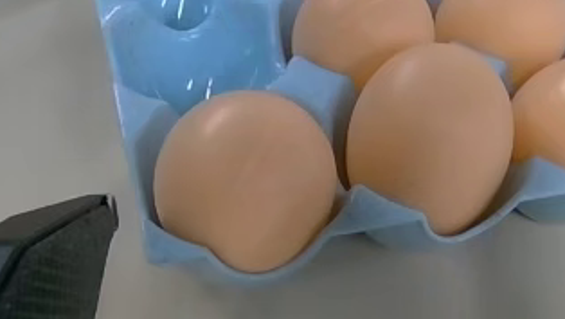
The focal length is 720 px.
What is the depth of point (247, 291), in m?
0.17
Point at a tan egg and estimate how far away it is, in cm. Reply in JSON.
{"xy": [247, 184], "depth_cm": 14.9}
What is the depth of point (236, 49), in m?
0.21
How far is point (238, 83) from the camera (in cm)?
21.5
